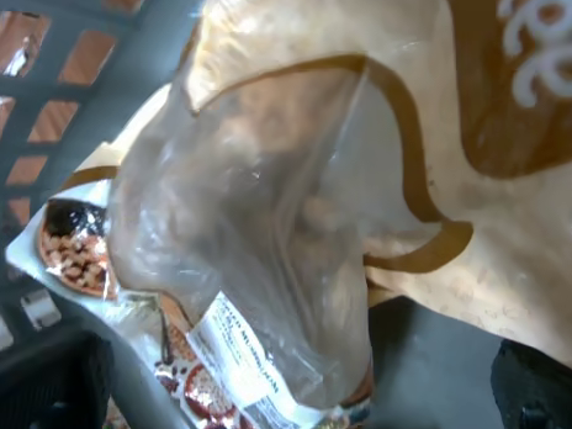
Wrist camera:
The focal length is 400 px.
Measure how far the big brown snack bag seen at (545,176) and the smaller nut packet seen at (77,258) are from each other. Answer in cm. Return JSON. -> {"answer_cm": 16}
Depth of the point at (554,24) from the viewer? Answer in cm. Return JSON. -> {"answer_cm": 9}
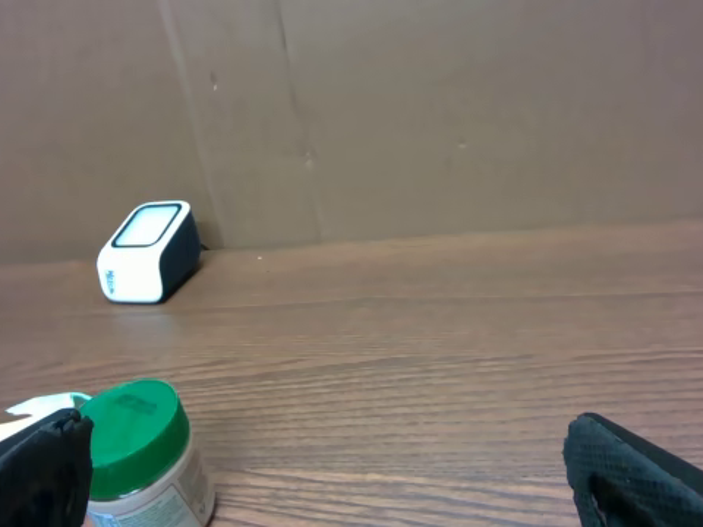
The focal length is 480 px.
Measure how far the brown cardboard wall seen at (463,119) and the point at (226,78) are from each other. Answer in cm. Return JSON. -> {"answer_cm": 29}
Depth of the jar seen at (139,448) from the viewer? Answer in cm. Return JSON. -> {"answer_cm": 24}
